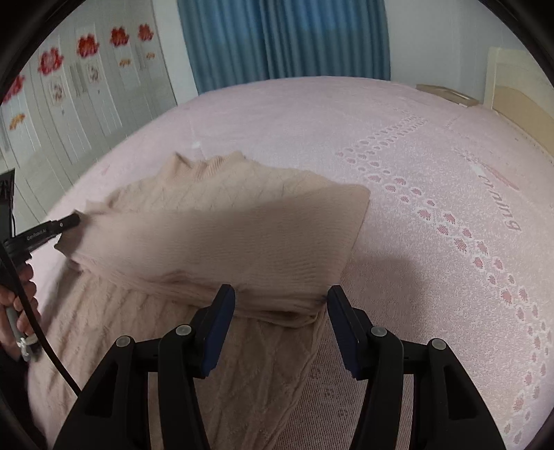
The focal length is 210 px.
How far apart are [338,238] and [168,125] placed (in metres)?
0.763

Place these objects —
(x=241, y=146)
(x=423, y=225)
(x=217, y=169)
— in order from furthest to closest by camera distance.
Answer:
(x=241, y=146), (x=217, y=169), (x=423, y=225)

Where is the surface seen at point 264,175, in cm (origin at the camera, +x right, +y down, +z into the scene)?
(-2.0, -7.5, 25.7)

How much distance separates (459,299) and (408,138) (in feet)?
1.034

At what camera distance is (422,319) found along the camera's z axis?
12.0 centimetres

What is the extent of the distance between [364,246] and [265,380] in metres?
0.128

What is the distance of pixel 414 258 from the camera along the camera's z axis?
0.155 m

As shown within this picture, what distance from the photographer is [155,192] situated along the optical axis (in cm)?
27.0

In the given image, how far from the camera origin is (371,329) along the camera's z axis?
0.075 m

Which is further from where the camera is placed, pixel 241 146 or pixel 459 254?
pixel 241 146

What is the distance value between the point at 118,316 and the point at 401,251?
25.4 cm

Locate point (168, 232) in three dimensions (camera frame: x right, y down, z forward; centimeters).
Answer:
(-10.4, -0.3, 18.0)

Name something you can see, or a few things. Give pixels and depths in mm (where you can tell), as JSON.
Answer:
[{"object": "pink bedspread", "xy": [433, 145], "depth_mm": 295}, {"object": "beige knit sweater", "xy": [222, 235], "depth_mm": 168}, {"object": "cream headboard", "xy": [519, 87]}]

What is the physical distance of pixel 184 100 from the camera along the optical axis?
6.149 feet

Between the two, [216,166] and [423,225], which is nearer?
[423,225]

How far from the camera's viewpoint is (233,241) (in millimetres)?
162

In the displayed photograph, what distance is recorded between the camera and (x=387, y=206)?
0.659 feet

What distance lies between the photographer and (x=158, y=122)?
0.758 metres
